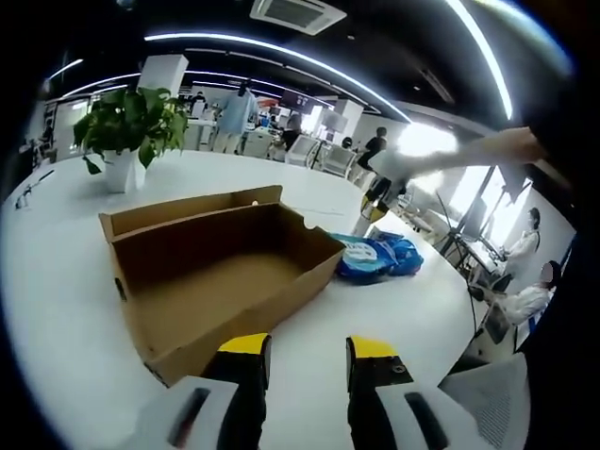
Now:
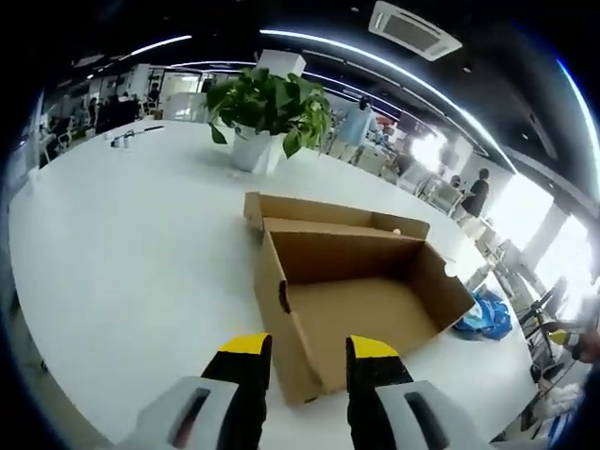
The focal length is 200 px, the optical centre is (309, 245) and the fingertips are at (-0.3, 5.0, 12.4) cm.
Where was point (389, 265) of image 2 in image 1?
[250, 237]
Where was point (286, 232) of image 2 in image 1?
[127, 237]
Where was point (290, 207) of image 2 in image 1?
[145, 214]
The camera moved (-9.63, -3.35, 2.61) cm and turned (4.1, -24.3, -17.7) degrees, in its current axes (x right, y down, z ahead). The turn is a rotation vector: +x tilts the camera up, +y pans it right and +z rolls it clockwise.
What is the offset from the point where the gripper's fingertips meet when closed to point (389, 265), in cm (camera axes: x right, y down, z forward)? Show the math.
Match in image 1: (250, 237)
Lens distortion: too large to triangulate
Depth ≈ 33.4 cm
Right of the camera ≈ 14.2 cm
Down from the camera ≈ 3.6 cm
From the fingertips = (right, down, depth) − fingertips = (14.2, 3.6, 33.4) − (-0.3, 5.0, 12.4) = (14.5, -1.4, 21.0) cm
Is that point where the fingertips would close? no
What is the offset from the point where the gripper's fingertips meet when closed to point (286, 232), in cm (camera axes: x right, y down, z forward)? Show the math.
Match in image 1: (127, 237)
Lens distortion: too large to triangulate
Depth ≈ 20.6 cm
Right of the camera = (x − centre x) × depth / focal length = (286 − 309) × 20.6 / 200 = -2.4 cm
Down from the camera = (y − centre y) × depth / focal length = (232 − 245) × 20.6 / 200 = -1.3 cm
From the fingertips = (right, down, depth) − fingertips = (-2.4, -1.3, 20.6) − (-0.3, 5.0, 12.4) = (-2.1, -6.3, 8.2) cm
Is that point where the fingertips would close? no
